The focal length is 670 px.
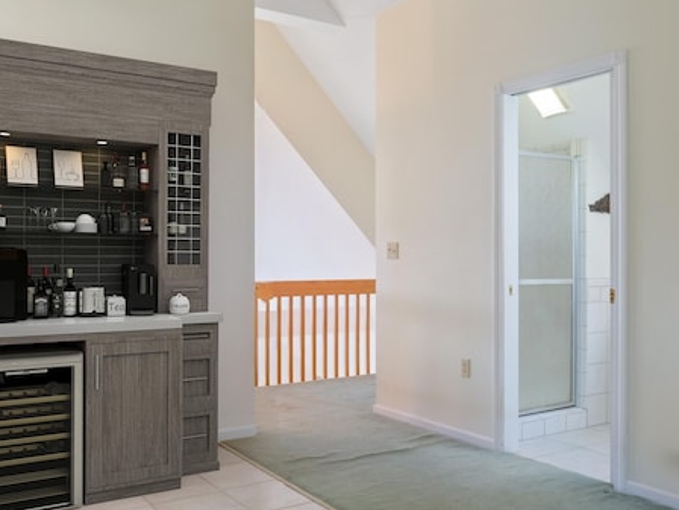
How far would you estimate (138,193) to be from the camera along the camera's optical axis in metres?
3.98

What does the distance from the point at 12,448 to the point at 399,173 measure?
308cm

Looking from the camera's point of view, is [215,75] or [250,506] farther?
[215,75]

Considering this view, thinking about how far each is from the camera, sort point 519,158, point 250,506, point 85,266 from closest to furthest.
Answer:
point 250,506
point 85,266
point 519,158

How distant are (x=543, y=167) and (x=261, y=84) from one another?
345cm

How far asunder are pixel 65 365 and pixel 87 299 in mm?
541

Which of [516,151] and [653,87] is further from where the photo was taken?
[516,151]

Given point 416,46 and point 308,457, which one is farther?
point 416,46

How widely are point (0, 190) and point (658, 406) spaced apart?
11.7 feet

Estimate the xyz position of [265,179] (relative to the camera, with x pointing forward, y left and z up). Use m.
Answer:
(7.38, 0.81, 0.83)

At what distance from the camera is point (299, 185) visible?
752 cm

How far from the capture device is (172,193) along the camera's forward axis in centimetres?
381

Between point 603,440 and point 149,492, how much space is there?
2930 mm

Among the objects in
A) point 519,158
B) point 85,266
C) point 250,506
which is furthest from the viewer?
point 519,158

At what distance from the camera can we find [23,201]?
143 inches

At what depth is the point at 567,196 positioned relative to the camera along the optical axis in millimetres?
4879

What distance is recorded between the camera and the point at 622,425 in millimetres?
3446

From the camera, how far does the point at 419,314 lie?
15.6 ft

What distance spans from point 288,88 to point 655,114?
4436 mm

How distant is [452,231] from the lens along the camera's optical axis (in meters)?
4.48

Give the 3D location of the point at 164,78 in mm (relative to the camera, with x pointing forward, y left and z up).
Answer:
(3700, 973, 980)

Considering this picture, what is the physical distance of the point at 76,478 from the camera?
315 cm

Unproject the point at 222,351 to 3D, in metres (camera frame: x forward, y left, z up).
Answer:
(4.39, 0.78, -0.63)
